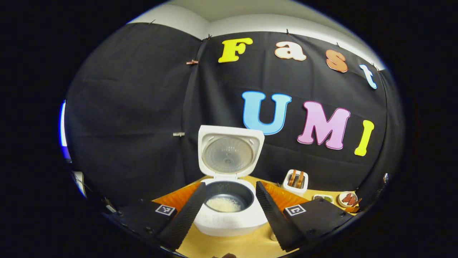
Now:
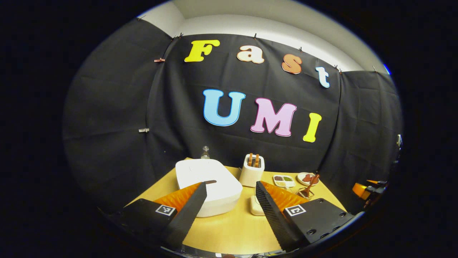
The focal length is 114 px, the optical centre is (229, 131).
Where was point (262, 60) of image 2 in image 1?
[304, 57]
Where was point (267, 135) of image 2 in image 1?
[316, 148]
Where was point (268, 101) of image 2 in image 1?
[319, 105]
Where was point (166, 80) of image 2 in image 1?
[202, 83]
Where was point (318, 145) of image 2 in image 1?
[367, 160]
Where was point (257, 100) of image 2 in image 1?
[306, 104]
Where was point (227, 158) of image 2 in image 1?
[268, 173]
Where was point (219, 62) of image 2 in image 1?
[256, 61]
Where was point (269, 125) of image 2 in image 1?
[320, 135]
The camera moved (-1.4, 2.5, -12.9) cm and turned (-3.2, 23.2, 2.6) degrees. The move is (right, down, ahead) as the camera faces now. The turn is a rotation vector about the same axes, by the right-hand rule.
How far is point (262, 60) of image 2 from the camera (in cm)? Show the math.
Same point in image 1: (304, 57)
Lens distortion: too large to triangulate
Depth by eye ~ 73.4 cm
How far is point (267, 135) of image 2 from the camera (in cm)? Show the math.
Same point in image 1: (316, 148)
Lens distortion: too large to triangulate
Depth by eye ~ 83.7 cm
